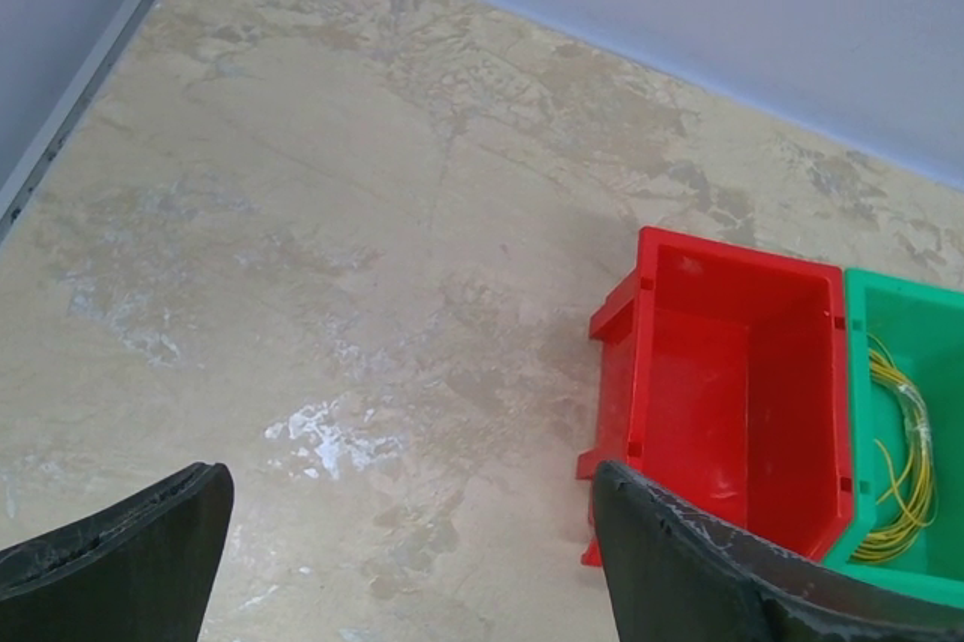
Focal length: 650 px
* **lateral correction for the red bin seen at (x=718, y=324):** Right: 18.9 centimeters
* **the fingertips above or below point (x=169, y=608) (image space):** Above
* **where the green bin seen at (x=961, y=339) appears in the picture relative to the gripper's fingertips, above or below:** Above
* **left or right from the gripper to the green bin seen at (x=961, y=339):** Right
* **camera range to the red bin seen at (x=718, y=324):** 42.3 centimeters
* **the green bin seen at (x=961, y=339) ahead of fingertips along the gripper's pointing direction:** 19.6 centimeters
